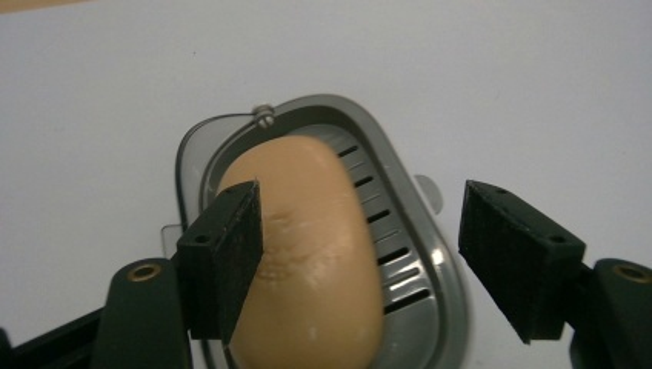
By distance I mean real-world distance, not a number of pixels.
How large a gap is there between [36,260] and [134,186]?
2.17 inches

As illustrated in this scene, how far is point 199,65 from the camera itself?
0.23m

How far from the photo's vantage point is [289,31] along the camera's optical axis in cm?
24.9

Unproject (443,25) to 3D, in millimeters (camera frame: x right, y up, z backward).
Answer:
(90, 122, -255)

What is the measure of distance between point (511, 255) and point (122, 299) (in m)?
0.08

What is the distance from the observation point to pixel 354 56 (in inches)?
9.30

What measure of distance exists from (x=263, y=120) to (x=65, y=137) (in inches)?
5.43

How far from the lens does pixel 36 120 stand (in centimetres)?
20.4

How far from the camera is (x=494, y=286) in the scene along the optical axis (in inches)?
3.22

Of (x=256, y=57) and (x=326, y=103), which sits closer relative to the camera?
(x=326, y=103)

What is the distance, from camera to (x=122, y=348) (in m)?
0.05

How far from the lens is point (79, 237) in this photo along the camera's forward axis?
0.550 feet

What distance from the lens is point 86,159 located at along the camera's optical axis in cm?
19.1

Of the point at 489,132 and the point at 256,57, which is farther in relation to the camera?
the point at 256,57

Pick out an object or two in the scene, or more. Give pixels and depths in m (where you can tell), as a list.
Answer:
- tan soap bar (308, 237)
- grey slotted dish (408, 231): 0.117 m

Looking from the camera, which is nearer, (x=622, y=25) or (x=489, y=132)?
(x=489, y=132)

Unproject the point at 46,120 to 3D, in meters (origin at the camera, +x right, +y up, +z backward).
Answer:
(-0.173, 0.040, -0.204)

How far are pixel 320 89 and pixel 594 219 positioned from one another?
173mm
